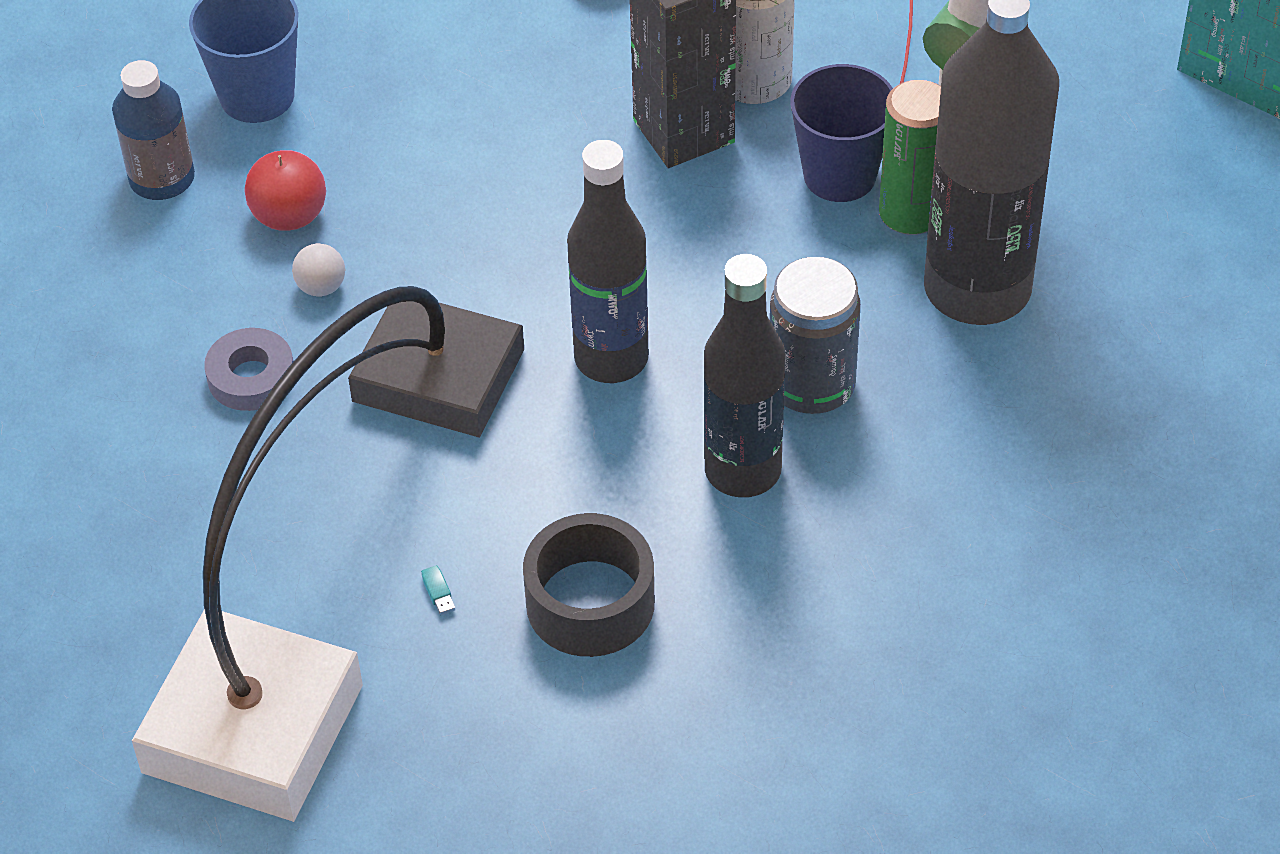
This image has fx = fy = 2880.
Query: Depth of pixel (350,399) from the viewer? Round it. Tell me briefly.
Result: 2.3 m.
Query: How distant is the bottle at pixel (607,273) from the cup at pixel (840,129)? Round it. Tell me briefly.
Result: Roughly 0.3 m in a straight line.
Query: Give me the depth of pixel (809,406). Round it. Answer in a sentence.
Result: I'd say 2.2 m.
